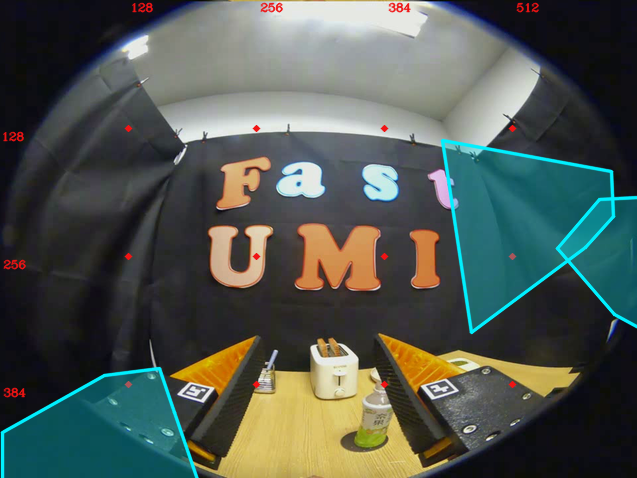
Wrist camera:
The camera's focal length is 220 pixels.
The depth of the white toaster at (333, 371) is 0.443 metres.
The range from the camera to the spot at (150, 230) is 0.783 metres.
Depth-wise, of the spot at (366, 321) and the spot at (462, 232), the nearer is the spot at (366, 321).
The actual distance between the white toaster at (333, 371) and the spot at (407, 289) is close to 0.524 metres.
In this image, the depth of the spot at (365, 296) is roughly 0.804 metres.
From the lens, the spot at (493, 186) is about 1.043 metres away.
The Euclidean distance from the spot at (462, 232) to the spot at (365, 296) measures 0.661 metres.
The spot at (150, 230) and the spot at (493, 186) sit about 1.972 metres from each other.
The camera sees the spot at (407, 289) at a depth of 0.826 metres.
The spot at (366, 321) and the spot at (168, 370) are 0.902 metres apart.
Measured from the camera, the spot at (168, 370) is 0.594 metres away.
